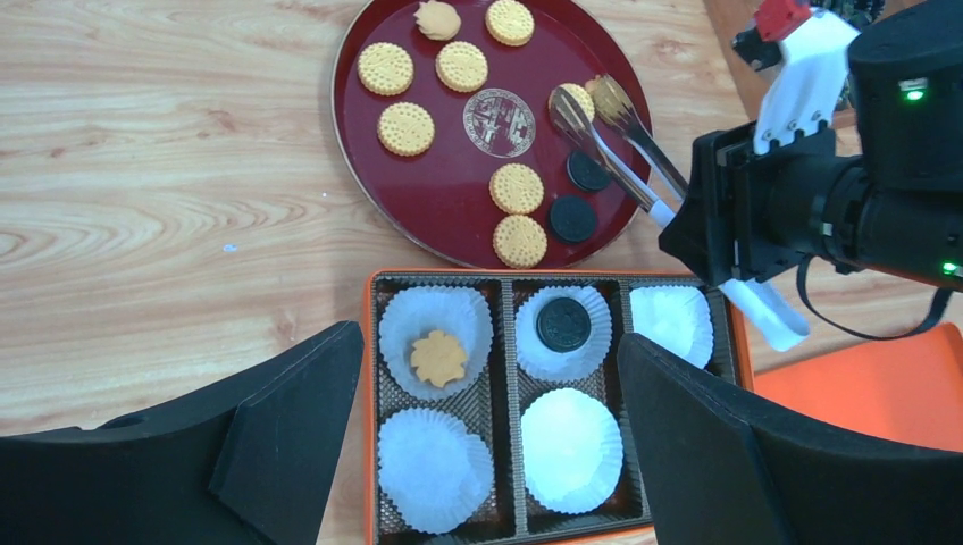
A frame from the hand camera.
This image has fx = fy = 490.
### Going straight to the black cookie at pixel 563,323 from the golden cookie at pixel 405,125, does the wrist move toward the image's right or left side?
right

### For a loop over y counting down from height-1 in top-left-origin pixel coordinates, which is reached first, the black cookie at pixel 563,323 or the golden cookie at pixel 405,125?
the black cookie

### In standard image coordinates, where y grows downward, which of the golden cookie at pixel 405,125 or the black cookie at pixel 563,323 has the larger y value?
the black cookie

